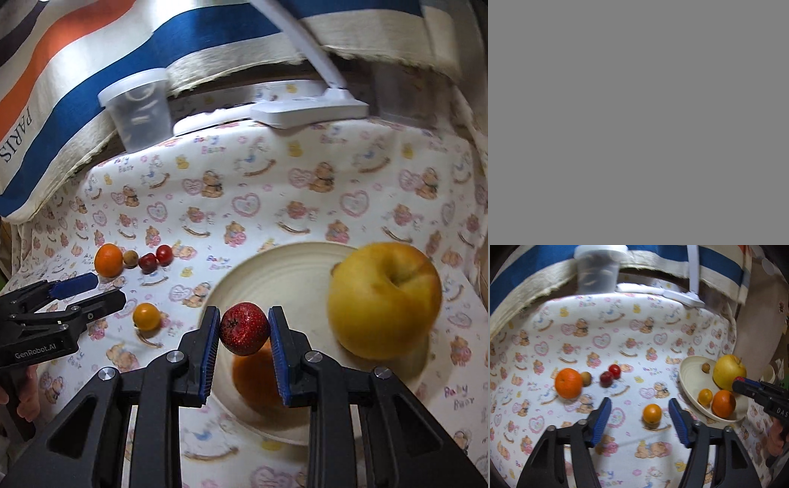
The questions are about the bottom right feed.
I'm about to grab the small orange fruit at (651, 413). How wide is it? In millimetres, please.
26 millimetres
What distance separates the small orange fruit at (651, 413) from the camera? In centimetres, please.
14.1 centimetres
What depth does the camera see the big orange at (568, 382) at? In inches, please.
5.8 inches
